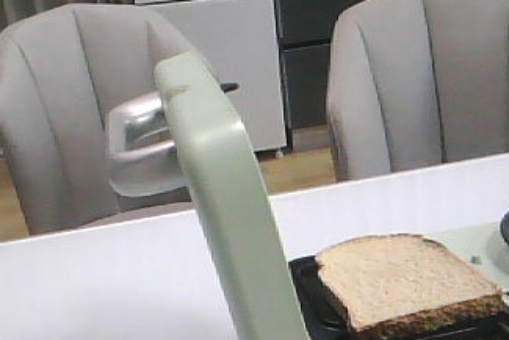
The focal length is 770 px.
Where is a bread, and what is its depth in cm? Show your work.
Pixel: (395, 285)
Endpoints: (330, 299), (472, 266)
Size in the image = sqrt((472 - 330)^2 + (299 - 266)^2) = 146 px
Physical size: about 10.5 cm
Distance = focal length * physical size / size in the image = 770 * 10.5 / 146 = 55.4 cm
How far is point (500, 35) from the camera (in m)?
1.410
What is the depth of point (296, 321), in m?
0.359
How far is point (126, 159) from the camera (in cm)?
38.2
